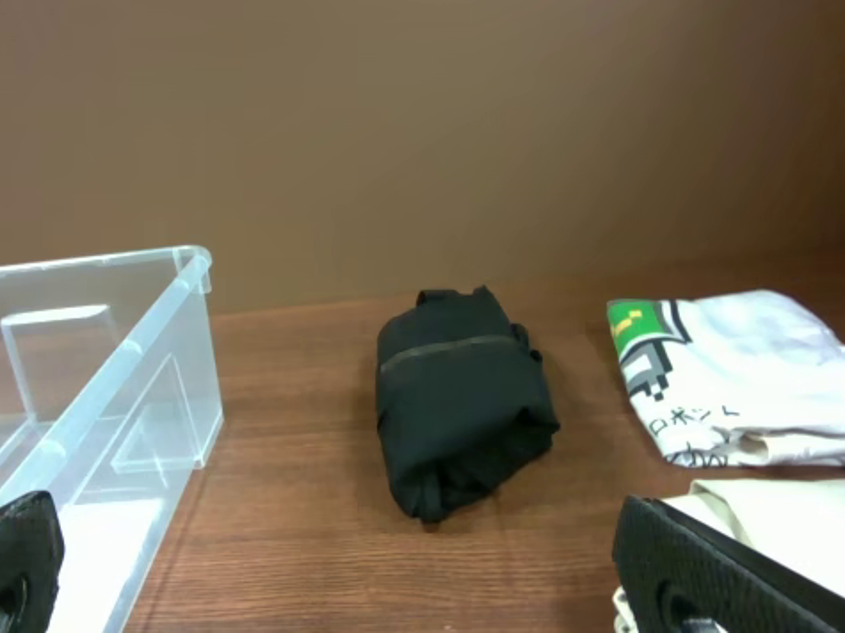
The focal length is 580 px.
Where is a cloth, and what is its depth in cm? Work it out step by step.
Location: (466, 416)
Edge pixels: (378, 420), (543, 377)
Size in the image = √((543 − 378)² + (420 − 377)²) = 171 px
Physical size ≈ 10.4 cm
Distance = focal length × physical size ÷ size in the image = 580 × 10.4 ÷ 171 = 35.3 cm
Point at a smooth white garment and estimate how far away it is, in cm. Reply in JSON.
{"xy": [838, 527], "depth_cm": 22.5}
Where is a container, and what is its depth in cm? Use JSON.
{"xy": [20, 377], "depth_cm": 46.7}
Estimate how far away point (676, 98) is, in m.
0.536
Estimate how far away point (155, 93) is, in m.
0.543
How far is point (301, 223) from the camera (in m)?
0.601
